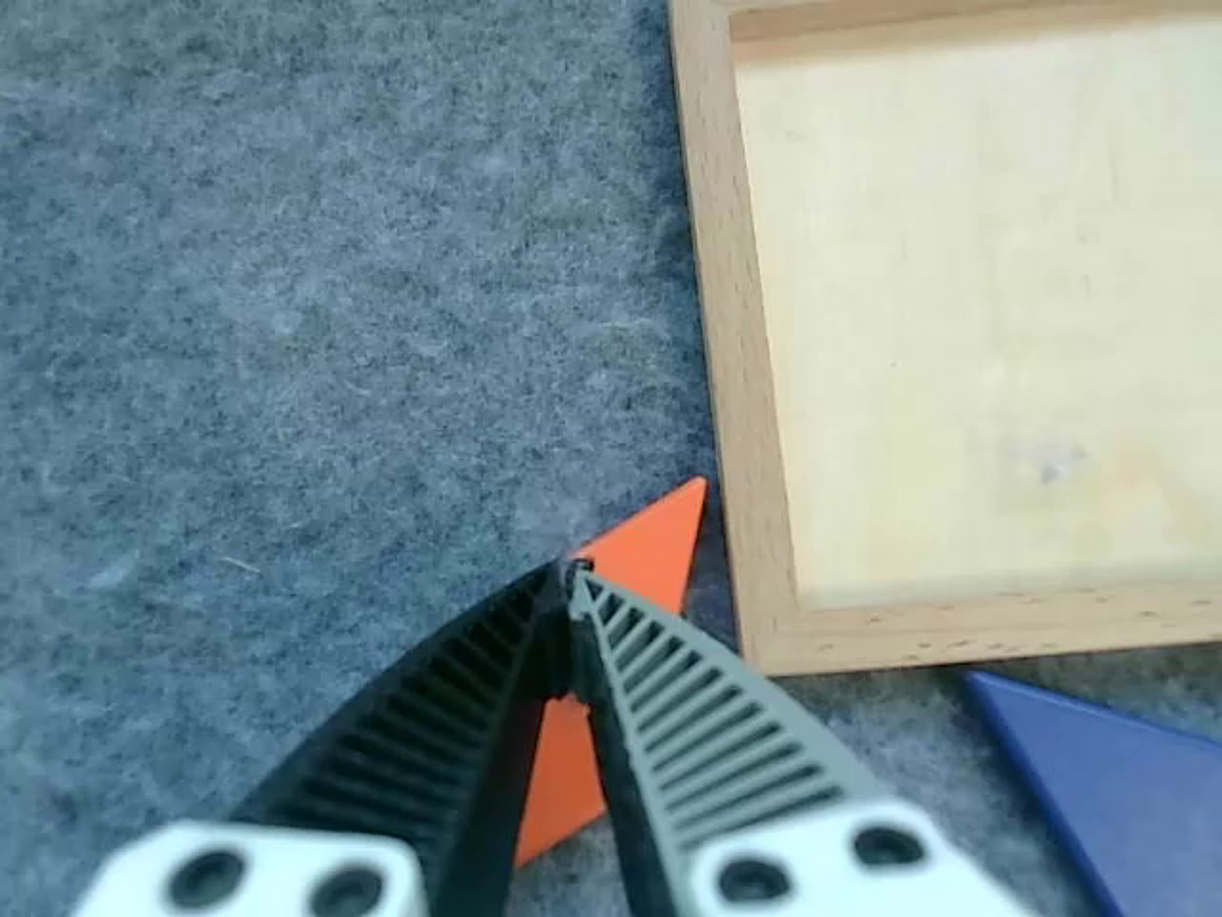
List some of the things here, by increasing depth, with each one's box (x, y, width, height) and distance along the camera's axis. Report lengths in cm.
- blue triangle: [968, 672, 254, 245], 12.4 cm
- orange triangle: [516, 478, 190, 387], 13.4 cm
- wooden tray: [672, 0, 550, 672], 14.6 cm

